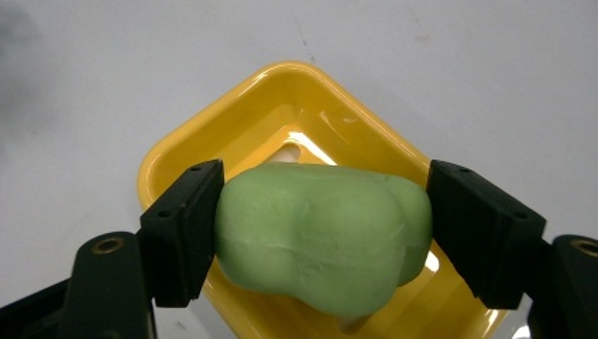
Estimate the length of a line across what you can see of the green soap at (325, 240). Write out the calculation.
Actual size ≈ 5.6 cm
Endpoints: (216, 222), (425, 258)
Size in the image = √((425 - 216)² + (258 - 222)²) = 212 px
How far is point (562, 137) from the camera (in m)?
0.16
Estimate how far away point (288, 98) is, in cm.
14.6
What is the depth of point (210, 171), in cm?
8.7
